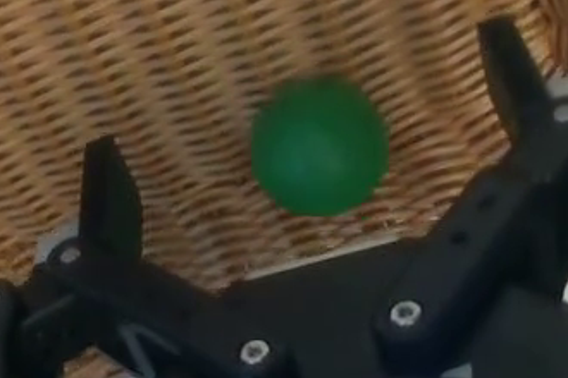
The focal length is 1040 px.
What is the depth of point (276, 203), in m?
0.36
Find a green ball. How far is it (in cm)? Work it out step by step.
Location: (319, 134)
Edge pixels: (319, 78), (319, 215)
Span in pixels = 215 - 78 = 137 px
Real span ≈ 4.4 cm
Depth = focal length * real span / span in pixels = 1040 * 4.4 / 137 = 33.4 cm
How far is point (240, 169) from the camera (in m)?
0.37
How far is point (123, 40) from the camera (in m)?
0.33
